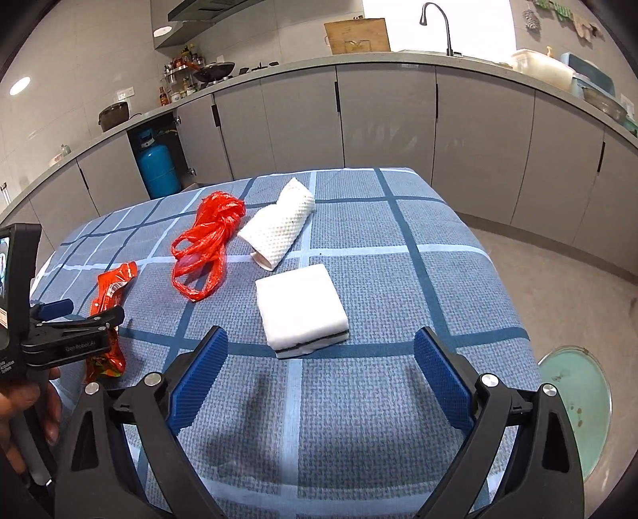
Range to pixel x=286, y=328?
Depth: 14.7 centimetres.
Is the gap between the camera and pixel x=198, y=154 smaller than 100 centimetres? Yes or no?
No.
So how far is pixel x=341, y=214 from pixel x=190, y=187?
Around 186.1 centimetres.
